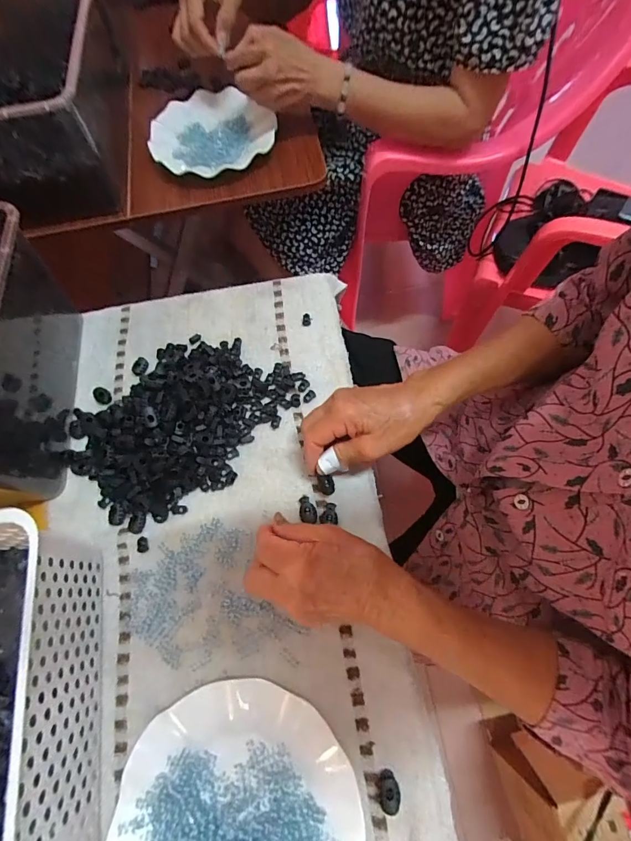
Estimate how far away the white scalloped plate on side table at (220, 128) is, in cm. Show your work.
Edge pixels: (150, 129), (277, 129)
True size ≈ 18.8 cm
Apparent size = 277 - 150 = 127 px
Focal length ≈ 380 px
Distance from the camera = focal length · true size / apparent size = 380 · 18.8 / 127 = 56.3 cm
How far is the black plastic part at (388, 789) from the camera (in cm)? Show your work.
Edge pixels: (386, 768), (391, 816)
True size ≈ 3.7 cm
Apparent size = √((391 - 386)² + (816 - 768)²) = 48 px
Distance from the camera = focal length · true size / apparent size = 380 · 3.7 / 48 = 29.3 cm
